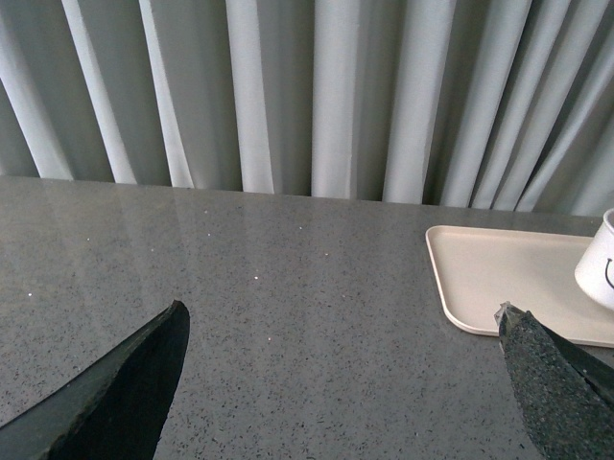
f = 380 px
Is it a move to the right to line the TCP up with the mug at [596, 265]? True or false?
true
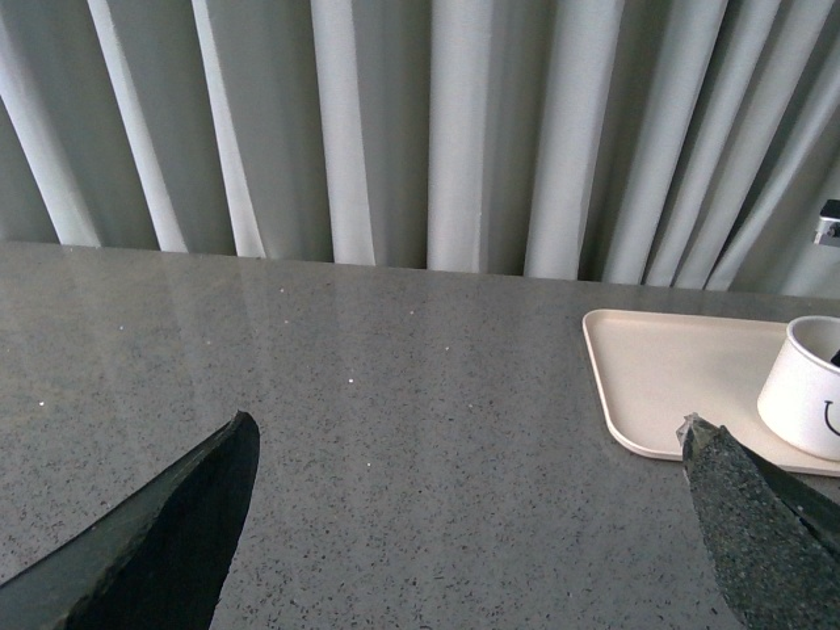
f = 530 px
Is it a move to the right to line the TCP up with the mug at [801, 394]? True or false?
true
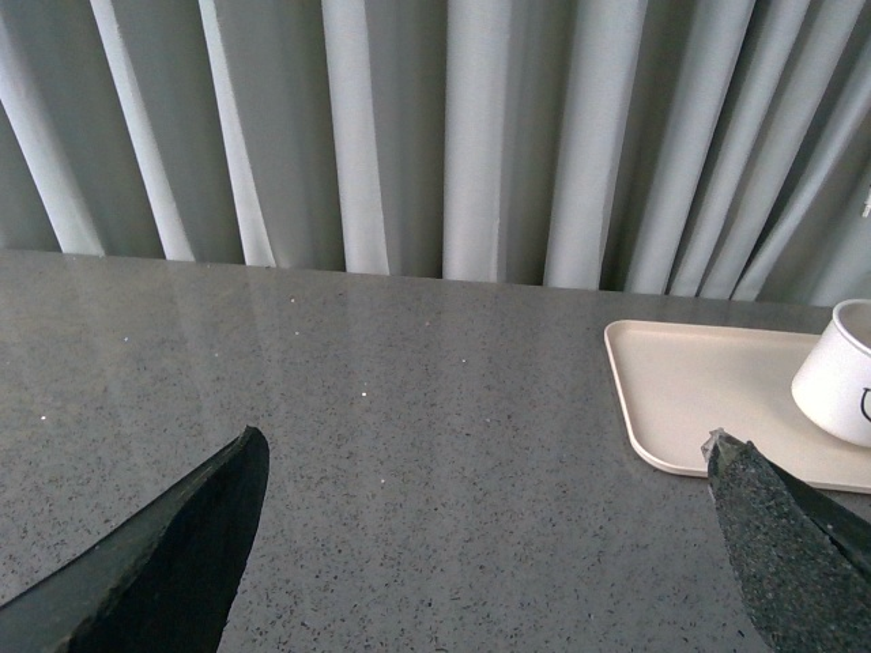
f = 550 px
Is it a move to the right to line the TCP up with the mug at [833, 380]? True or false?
true
